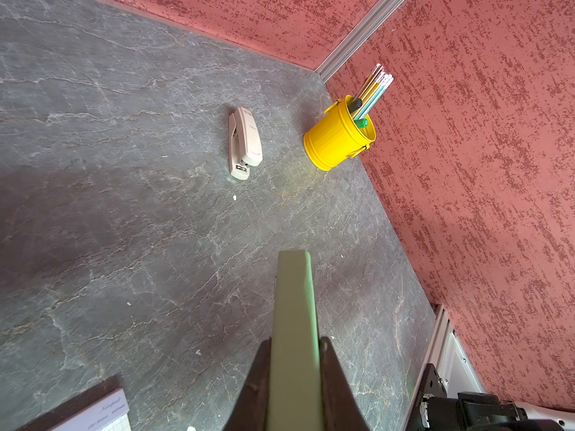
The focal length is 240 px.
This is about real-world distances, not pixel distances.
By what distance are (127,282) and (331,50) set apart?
0.726 metres

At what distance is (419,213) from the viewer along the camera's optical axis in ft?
2.182

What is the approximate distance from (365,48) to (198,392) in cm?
79.4

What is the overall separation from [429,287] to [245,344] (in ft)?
2.031

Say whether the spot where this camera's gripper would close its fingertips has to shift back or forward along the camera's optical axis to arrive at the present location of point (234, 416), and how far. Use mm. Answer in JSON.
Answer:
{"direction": "back", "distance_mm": 34}

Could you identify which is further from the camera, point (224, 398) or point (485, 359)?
point (485, 359)

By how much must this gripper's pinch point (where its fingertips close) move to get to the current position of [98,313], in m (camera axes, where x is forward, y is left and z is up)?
(0.115, 0.163, -0.028)

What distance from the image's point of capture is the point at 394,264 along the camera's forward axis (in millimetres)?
582

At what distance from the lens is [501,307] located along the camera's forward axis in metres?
0.592

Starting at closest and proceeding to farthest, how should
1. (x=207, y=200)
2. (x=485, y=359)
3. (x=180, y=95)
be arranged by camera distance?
1. (x=207, y=200)
2. (x=180, y=95)
3. (x=485, y=359)

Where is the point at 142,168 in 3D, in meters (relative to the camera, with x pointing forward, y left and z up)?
(0.277, 0.163, 0.049)

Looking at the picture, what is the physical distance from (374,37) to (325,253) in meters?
0.584

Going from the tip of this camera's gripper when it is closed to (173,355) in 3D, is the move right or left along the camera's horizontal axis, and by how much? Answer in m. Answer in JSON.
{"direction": "left", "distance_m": 0.110}

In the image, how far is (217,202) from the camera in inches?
12.78

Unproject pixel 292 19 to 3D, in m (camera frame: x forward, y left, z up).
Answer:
(0.521, -0.011, 0.397)

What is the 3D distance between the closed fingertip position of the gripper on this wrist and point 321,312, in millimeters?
297

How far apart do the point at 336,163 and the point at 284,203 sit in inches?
6.69

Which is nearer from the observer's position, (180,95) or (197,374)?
(197,374)

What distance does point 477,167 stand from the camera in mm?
563

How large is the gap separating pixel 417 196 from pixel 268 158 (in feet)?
1.509

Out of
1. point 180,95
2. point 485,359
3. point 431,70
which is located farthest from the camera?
point 485,359

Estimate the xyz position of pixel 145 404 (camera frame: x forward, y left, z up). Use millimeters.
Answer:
(209, 120, -149)

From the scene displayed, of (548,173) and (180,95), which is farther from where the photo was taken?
(548,173)

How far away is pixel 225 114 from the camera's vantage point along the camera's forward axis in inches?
15.50

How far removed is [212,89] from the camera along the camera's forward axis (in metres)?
0.396

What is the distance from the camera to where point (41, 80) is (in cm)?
24.5

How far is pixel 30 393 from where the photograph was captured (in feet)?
0.570
